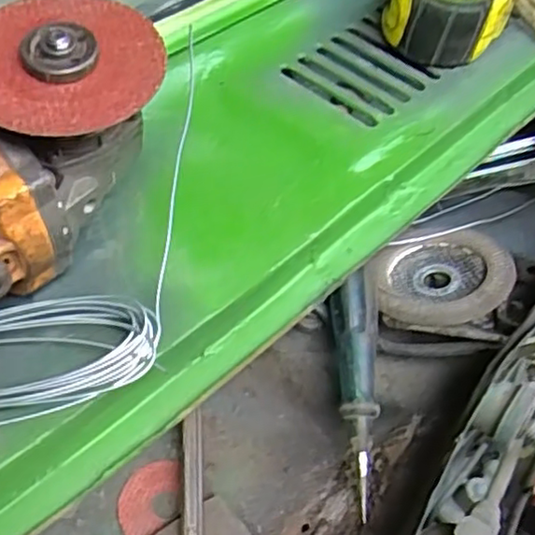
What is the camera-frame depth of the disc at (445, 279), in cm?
40.5
